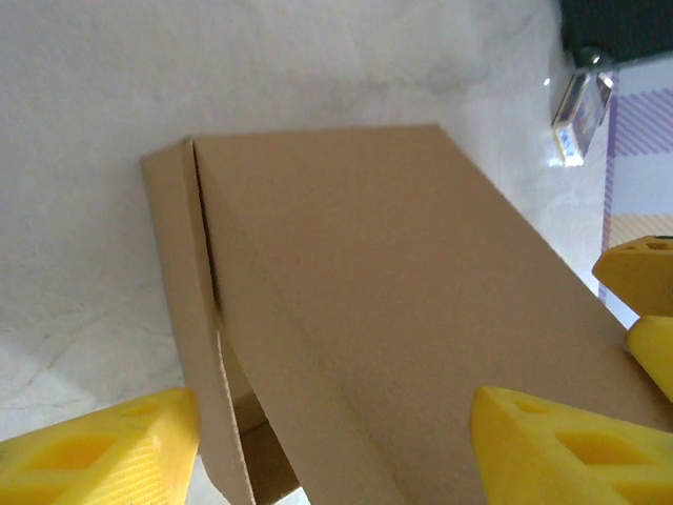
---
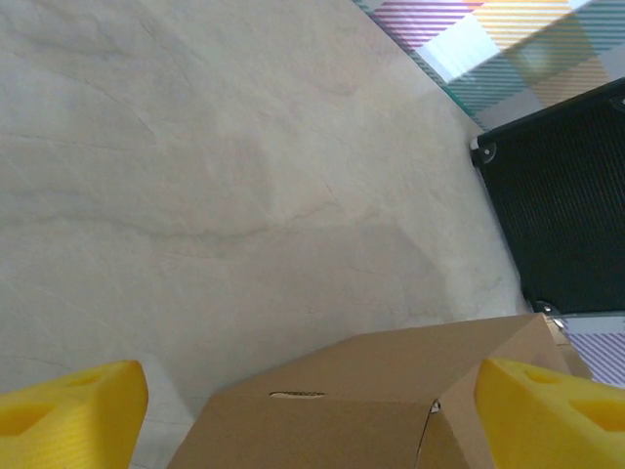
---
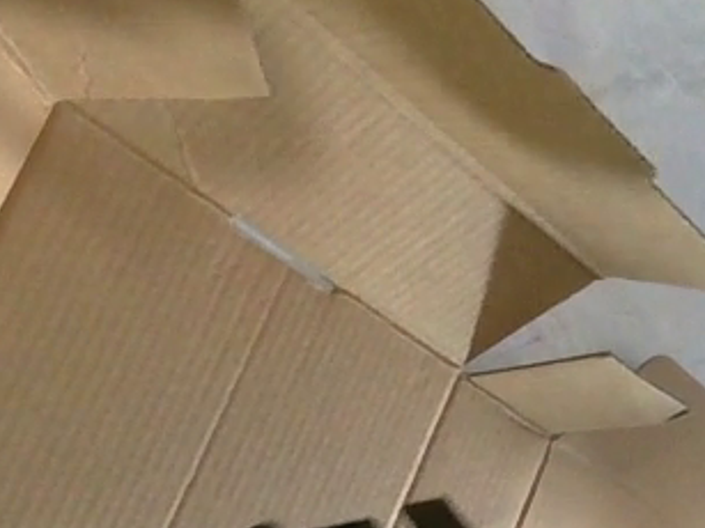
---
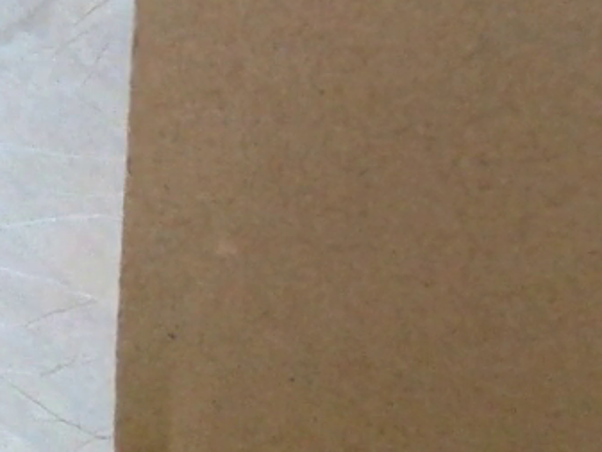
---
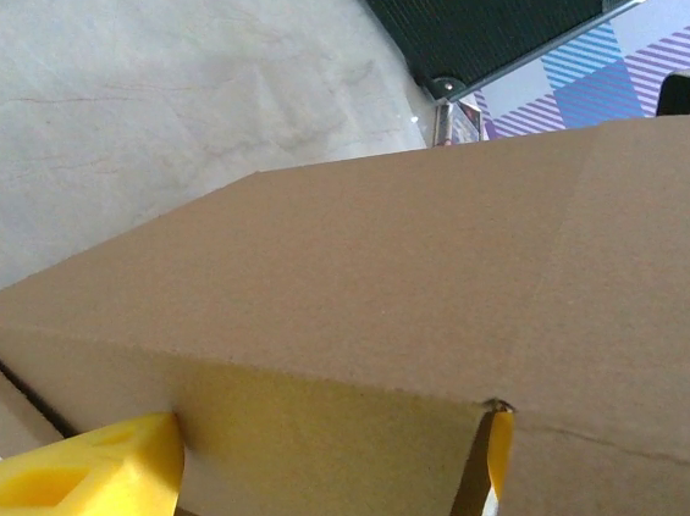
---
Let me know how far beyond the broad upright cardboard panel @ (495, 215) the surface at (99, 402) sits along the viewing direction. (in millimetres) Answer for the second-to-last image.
approximately 177mm
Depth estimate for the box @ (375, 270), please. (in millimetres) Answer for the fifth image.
approximately 96mm
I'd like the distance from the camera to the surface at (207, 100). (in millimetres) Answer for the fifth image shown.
approximately 281mm
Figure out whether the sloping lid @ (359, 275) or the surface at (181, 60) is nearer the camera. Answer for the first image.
the sloping lid @ (359, 275)
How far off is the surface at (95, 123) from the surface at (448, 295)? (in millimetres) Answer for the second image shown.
approximately 396mm
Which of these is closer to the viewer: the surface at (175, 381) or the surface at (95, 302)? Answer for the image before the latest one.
the surface at (175, 381)
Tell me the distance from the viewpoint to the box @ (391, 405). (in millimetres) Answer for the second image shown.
approximately 139mm
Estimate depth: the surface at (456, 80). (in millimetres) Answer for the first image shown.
approximately 323mm
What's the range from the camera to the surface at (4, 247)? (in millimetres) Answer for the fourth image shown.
approximately 226mm
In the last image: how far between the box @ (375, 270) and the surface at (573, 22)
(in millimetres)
approximately 430mm
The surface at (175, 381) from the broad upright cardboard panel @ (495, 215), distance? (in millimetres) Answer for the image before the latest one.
approximately 28mm
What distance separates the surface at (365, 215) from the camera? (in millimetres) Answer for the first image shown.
approximately 158mm
